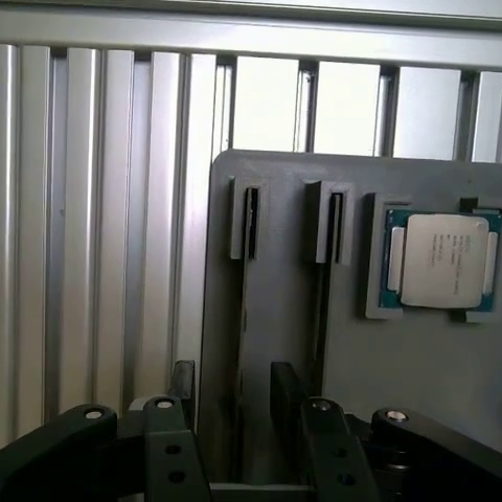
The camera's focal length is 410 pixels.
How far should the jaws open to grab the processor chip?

3.9 cm

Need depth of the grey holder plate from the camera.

20.1 cm

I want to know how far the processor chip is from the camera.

18.3 cm

